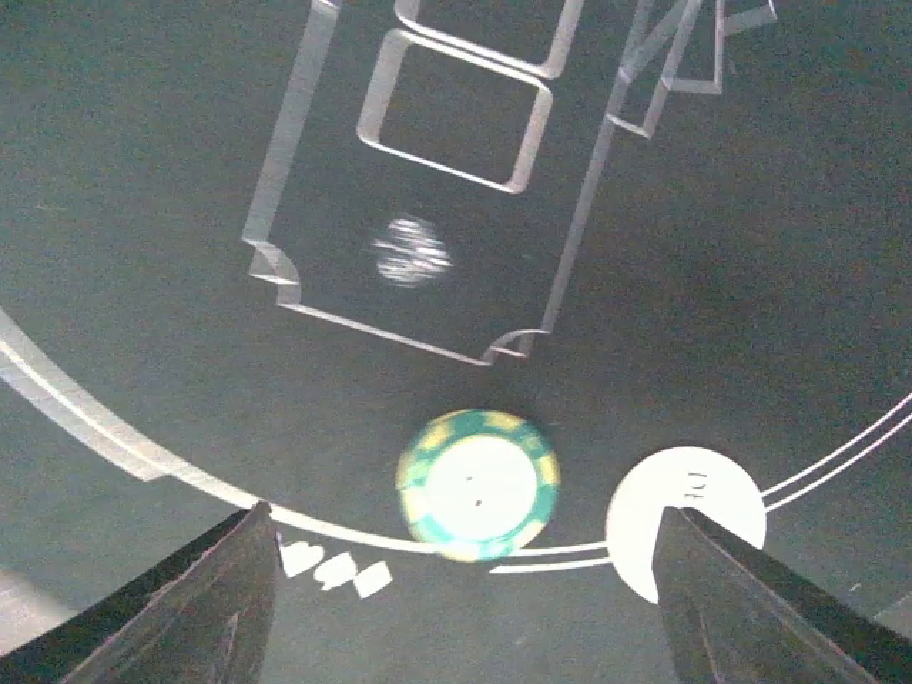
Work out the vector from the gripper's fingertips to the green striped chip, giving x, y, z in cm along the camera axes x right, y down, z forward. (0.5, 0.3, 5.1)
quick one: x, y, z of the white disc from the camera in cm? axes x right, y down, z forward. (7.4, 4.2, 16.3)
